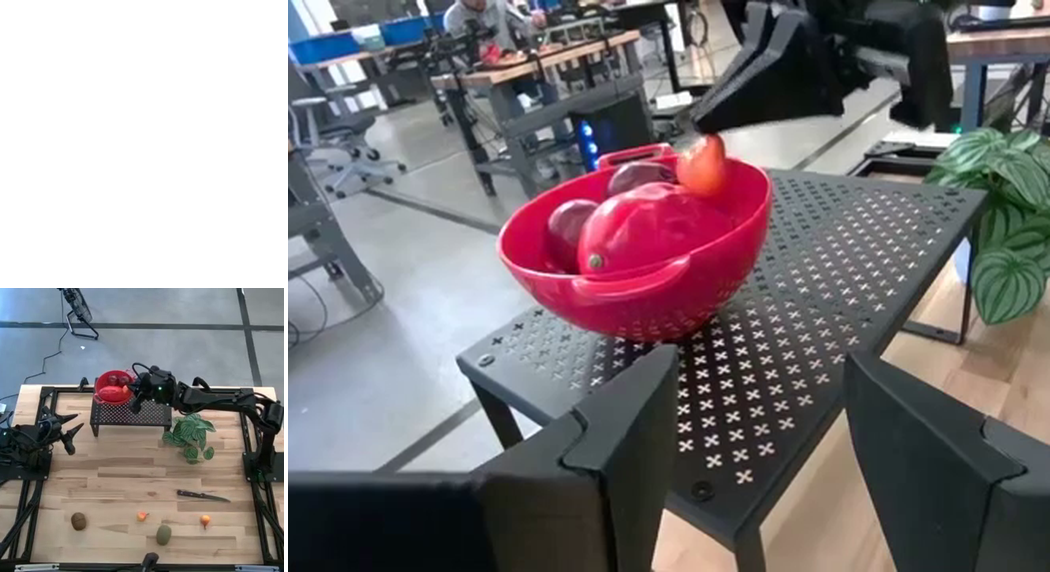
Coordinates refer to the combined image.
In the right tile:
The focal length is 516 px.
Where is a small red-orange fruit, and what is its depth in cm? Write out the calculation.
Position in the image: (703, 164)
Edge pixels: (677, 166), (727, 166)
Span in the image = 727 - 677 = 50 px
Actual span ≈ 3.0 cm
Depth = focal length × actual span / span in the image = 516 × 3.0 / 50 = 31.0 cm
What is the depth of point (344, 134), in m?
4.251
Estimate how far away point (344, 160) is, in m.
4.526
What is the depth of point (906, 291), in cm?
29.9
